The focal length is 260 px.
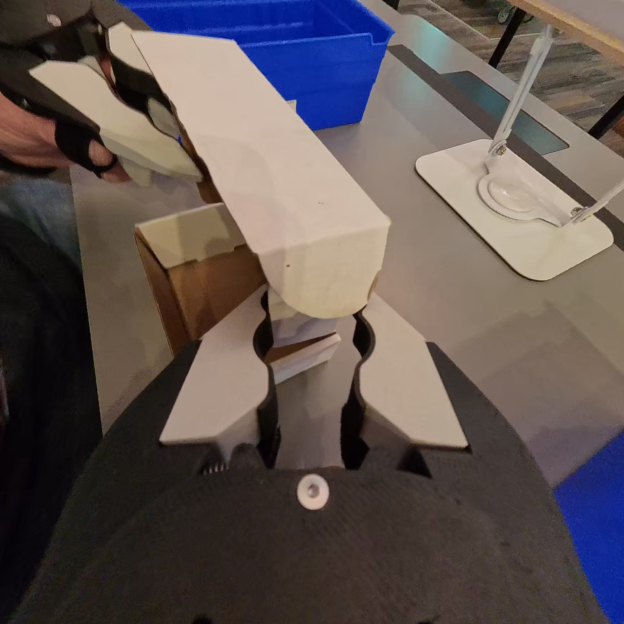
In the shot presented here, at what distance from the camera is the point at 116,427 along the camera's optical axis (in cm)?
6.4

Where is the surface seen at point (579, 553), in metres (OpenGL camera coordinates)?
(0.133, -0.120, -0.130)

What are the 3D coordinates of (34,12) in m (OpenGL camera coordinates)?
(-0.154, 0.166, -0.145)

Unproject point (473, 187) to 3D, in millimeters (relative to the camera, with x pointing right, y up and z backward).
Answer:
(214, 166, -348)

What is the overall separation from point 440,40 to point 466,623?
0.870 metres

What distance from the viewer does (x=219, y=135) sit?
0.105 m

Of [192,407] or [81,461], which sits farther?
[81,461]

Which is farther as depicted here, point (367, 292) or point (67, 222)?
point (67, 222)

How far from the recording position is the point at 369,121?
40.4 centimetres

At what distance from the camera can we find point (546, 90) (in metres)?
2.072

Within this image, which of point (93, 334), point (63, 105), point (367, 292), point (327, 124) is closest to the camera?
point (367, 292)

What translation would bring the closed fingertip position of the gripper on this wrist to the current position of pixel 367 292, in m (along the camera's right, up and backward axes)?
(0.021, -0.007, 0.051)

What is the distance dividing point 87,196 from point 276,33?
1.298ft

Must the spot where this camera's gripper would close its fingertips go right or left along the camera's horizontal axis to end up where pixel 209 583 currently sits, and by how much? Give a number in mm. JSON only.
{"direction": "left", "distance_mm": 16}

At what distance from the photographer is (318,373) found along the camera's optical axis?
0.223 meters

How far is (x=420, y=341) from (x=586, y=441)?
9.62 inches

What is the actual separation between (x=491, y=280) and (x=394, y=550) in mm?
310

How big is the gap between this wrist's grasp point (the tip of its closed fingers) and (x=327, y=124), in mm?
344

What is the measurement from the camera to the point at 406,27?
590mm

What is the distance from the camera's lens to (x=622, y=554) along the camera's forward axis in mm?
117

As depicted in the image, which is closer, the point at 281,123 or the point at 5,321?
the point at 281,123

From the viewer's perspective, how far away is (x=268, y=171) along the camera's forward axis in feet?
0.323

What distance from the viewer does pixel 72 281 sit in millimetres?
253

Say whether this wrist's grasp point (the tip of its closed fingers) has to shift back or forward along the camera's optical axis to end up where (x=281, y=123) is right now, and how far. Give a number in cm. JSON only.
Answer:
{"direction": "back", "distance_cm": 3.9}

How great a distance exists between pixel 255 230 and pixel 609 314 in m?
0.384

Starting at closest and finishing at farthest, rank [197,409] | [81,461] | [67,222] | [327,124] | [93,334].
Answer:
[197,409] → [81,461] → [93,334] → [67,222] → [327,124]

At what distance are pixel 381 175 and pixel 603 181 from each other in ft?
1.102
